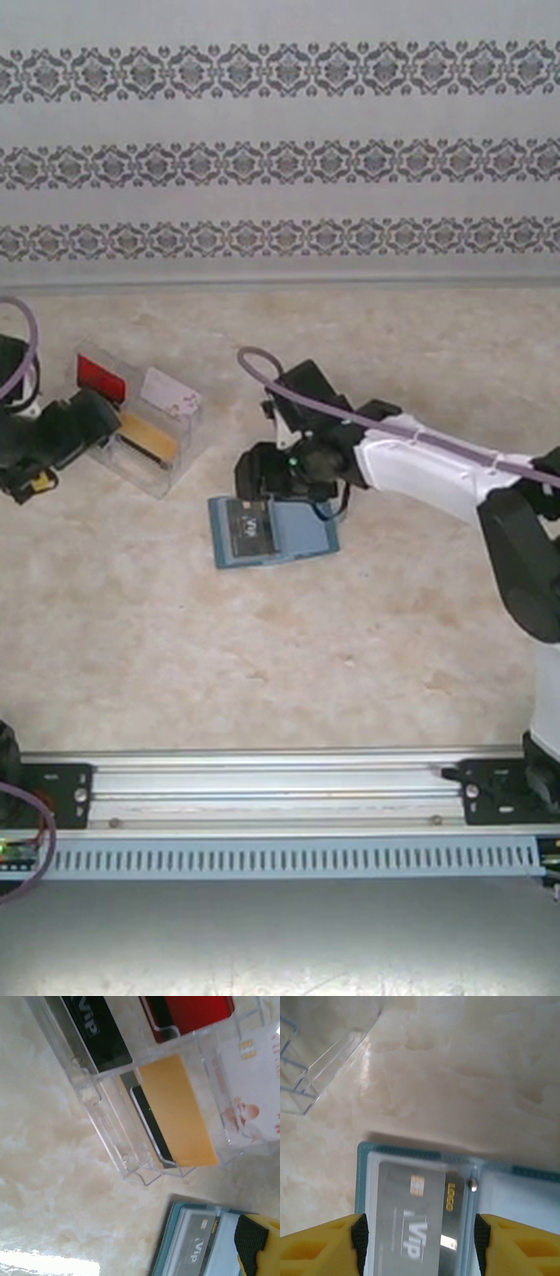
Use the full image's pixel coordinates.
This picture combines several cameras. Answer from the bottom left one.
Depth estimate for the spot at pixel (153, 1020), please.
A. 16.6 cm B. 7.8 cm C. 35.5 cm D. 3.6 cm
A
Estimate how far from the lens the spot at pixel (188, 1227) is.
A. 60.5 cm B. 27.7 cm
B
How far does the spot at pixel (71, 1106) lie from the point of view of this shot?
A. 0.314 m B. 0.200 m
B
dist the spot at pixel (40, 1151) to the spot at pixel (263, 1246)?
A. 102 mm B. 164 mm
B
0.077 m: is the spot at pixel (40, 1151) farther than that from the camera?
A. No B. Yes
B
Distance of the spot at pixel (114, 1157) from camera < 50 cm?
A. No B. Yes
B
